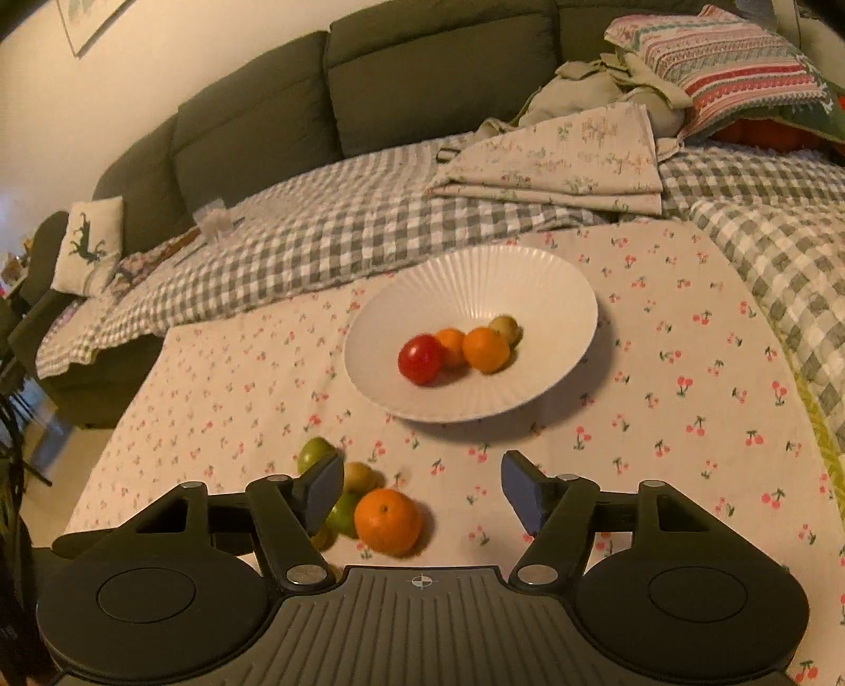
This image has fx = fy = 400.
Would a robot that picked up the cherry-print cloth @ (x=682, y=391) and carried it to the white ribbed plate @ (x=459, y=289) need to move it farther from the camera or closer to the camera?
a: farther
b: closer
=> a
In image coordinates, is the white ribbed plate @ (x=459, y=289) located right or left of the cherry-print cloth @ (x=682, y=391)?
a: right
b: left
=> b
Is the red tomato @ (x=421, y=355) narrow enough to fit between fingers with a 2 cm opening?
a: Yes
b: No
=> b
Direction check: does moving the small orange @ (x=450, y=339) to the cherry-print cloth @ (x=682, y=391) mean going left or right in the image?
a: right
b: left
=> a
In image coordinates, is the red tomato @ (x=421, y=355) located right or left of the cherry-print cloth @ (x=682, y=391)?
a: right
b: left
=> b
